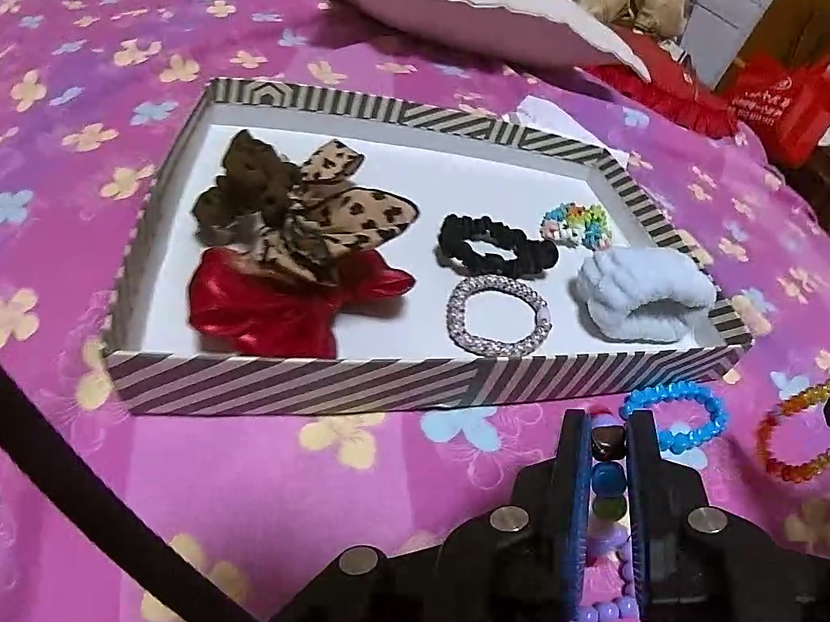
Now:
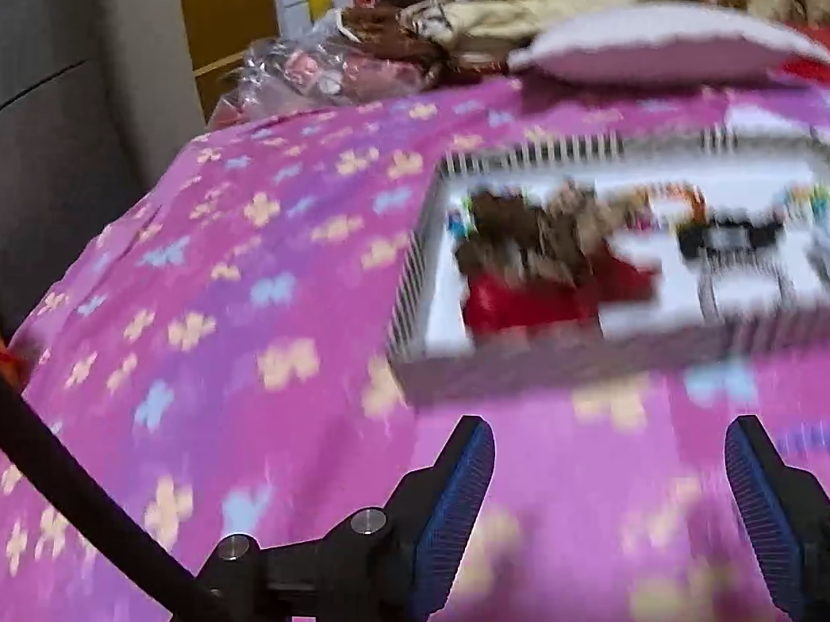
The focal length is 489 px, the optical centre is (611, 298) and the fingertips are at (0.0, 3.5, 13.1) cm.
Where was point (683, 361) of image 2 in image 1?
[423, 404]
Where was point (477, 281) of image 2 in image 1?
[211, 254]
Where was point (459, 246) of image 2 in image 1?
[199, 202]
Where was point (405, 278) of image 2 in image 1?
[136, 230]
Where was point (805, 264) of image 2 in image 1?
[567, 298]
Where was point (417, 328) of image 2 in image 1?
[139, 301]
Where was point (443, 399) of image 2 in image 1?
[158, 404]
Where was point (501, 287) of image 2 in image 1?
[234, 269]
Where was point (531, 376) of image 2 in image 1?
[253, 393]
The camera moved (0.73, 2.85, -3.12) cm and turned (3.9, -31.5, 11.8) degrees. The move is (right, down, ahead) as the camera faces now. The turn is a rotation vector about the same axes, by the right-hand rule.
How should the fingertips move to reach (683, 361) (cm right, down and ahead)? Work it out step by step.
Same point in image 1: (423, 404)
Lens distortion: small
Without the rotation = (423, 404) rotated by (-3.9, 31.5, -11.8) degrees = (727, 443)
Shift in y = 443 - 361 = 82 px
Pixels from centre = 443 - 298 = 145 px
Depth = (focal length * move down - pixels from centre * move ahead) / shift = (489 * 2.85 - 145 * (-3.12)) / 82 = (1393.65 - (-452.4)) / 82 = 1846.05 / 82 = 22.5 cm
Right of the camera = (x - centre x) * depth / focal length = (683 - 611) * 22.5 / 489 = 3.3 cm
Down from the camera = (y - centre y) * depth / focal length = (361 - 298) * 22.5 / 489 = 2.9 cm
Offset = (right, down, depth) - fingertips = (3.3, 2.9, 22.5) - (0.0, 3.5, 13.1) = (3.3, -0.6, 9.4) cm
Would closing now pinch that exact spot? no
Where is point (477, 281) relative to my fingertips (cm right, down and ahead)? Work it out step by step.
Same point in image 1: (211, 254)
Lens distortion: too large to triangulate
Depth ~ 24.3 cm
Right of the camera ~ -6.8 cm
Down from the camera ~ -0.9 cm
Offset = (right, down, depth) - fingertips = (-6.8, -0.9, 24.3) - (0.0, 3.5, 13.1) = (-6.8, -4.4, 11.2) cm
Would closing now pinch that exact spot? no
